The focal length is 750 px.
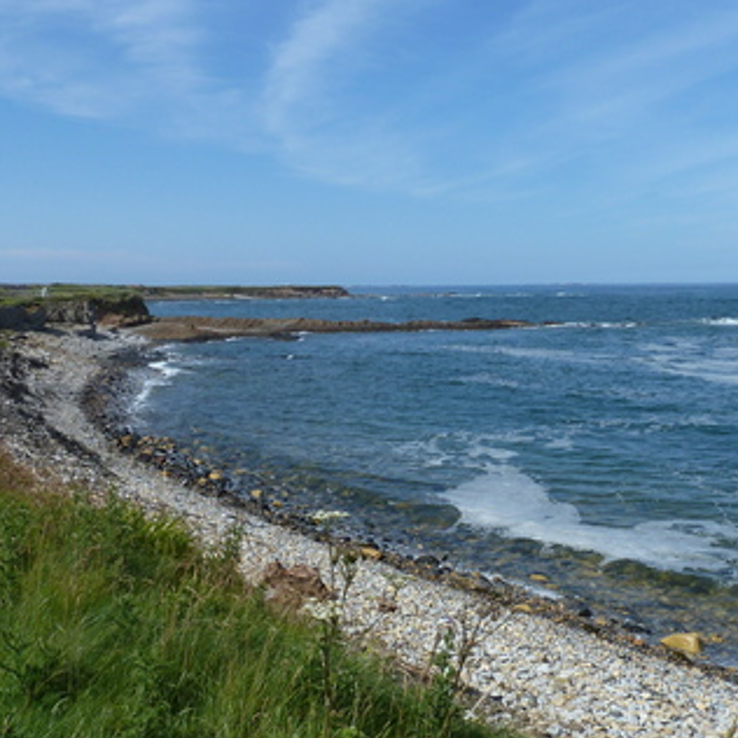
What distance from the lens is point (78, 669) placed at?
15.2 feet

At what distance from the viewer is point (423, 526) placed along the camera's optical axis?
17022 mm

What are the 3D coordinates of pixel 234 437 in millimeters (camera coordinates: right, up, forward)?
(-4751, -2489, 27144)

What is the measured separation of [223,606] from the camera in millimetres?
6665

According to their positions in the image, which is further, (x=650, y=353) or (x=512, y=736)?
(x=650, y=353)

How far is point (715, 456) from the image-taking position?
23282 mm

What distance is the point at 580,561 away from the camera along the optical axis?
47.9 ft

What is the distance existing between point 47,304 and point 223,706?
8054 cm

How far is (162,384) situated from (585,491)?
2925 cm

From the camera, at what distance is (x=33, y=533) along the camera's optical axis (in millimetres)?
7301

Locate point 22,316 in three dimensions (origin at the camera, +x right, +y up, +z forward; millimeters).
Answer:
(-29605, 4438, 66434)

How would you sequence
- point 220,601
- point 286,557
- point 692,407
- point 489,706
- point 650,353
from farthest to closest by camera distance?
point 650,353, point 692,407, point 286,557, point 489,706, point 220,601

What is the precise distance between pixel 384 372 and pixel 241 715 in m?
45.0

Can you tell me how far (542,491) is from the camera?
65.1ft

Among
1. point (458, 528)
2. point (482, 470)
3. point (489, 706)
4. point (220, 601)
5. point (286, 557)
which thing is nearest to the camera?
point (220, 601)

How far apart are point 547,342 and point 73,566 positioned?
241 feet

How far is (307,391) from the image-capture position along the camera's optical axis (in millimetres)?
39689

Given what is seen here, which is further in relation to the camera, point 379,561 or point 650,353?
point 650,353

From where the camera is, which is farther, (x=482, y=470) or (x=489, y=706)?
(x=482, y=470)

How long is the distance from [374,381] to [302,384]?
435cm

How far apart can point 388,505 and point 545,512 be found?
152 inches

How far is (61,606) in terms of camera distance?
18.6 ft

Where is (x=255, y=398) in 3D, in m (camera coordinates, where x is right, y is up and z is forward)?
(-5.50, -1.47, 37.32)
